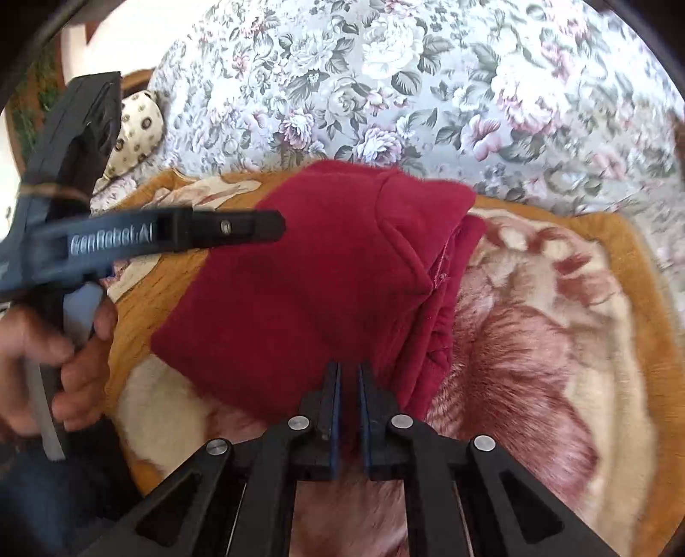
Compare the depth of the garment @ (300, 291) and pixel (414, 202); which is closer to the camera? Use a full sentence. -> Between the garment @ (300, 291) and pixel (414, 202), the one more in the foreground is the garment @ (300, 291).
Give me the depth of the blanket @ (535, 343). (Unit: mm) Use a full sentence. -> In camera coordinates, the blanket @ (535, 343) has a depth of 138 mm.
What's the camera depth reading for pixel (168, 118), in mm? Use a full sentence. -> Pixel (168, 118) appears at a camera distance of 481 mm.
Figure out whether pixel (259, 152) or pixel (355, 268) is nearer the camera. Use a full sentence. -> In the depth comparison of pixel (355, 268) and pixel (259, 152), the closer one is pixel (355, 268).
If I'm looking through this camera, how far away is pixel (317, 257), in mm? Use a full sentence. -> Along the camera's viewing axis, pixel (317, 257) is 143 mm out.
